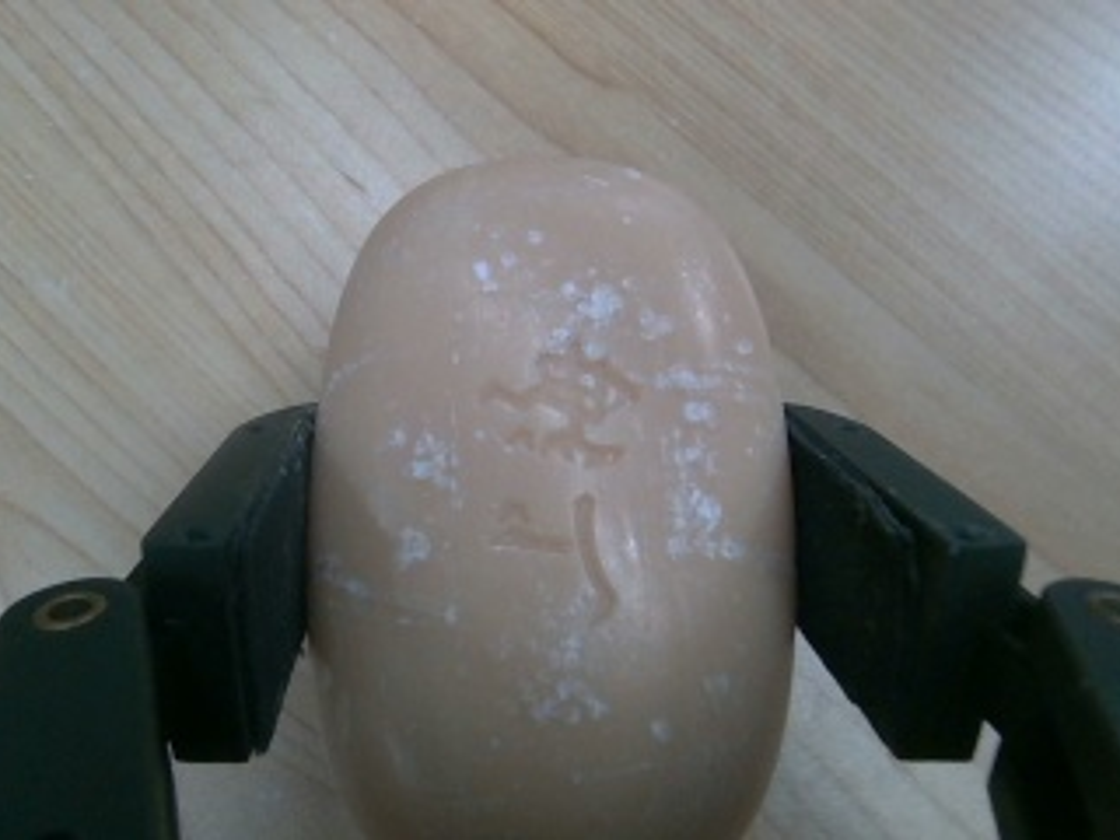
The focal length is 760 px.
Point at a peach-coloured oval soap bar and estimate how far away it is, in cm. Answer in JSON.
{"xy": [554, 575], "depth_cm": 7.4}
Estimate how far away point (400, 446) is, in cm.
7.9
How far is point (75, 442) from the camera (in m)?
0.124
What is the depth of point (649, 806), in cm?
7.2
